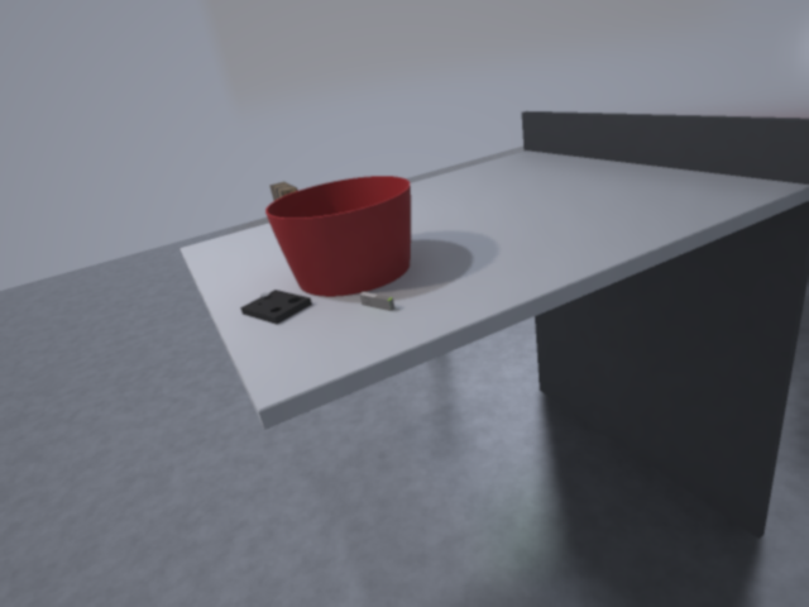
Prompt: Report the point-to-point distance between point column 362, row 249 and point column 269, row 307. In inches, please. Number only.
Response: 7.0

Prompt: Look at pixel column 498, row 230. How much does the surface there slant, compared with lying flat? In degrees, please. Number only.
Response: 0

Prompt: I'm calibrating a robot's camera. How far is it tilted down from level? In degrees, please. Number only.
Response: 25

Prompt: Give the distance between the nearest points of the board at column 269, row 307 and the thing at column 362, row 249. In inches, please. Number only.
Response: 0.9

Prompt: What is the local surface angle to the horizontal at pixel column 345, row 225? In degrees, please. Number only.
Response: 84

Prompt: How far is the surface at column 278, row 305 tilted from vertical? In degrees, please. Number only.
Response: 87

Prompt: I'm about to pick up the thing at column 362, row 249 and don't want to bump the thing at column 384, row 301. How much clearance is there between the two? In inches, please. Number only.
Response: 1.5

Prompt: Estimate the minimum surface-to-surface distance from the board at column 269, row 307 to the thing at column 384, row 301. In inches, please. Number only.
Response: 3.6

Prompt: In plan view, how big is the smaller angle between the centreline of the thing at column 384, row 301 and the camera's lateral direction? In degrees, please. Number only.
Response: 39

